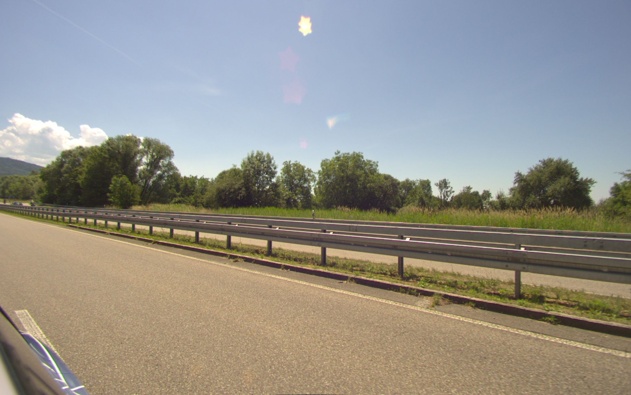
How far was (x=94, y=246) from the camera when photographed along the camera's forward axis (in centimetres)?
1123

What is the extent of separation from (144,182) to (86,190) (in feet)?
39.8

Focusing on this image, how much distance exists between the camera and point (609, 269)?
4.17 m

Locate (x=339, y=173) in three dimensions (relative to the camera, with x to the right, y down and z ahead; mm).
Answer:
(4879, -3791, 55438)

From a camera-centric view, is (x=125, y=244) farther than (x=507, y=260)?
Yes

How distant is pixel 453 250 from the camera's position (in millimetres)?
5428

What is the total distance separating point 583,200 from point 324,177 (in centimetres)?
4392

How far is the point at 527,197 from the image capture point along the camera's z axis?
183 ft

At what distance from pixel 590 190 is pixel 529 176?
29.3 feet

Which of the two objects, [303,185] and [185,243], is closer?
[185,243]

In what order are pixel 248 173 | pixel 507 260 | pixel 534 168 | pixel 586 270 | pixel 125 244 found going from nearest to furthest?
pixel 586 270
pixel 507 260
pixel 125 244
pixel 248 173
pixel 534 168

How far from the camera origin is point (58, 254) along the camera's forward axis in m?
9.36

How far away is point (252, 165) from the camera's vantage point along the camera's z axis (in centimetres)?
4136

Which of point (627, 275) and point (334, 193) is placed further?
point (334, 193)

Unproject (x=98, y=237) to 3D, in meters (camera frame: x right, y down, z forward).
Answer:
(-9.28, 1.73, 14.31)

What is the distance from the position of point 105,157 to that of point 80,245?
2773 inches

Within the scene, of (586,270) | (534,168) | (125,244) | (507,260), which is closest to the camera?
(586,270)

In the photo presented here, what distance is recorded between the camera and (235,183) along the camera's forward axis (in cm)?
4200

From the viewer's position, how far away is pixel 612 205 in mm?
63838

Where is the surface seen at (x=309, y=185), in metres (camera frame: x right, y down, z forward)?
(-0.20, -2.27, 72.71)

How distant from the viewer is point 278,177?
4332cm

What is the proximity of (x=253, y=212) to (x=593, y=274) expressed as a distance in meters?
33.2

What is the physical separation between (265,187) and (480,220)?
92.6 feet
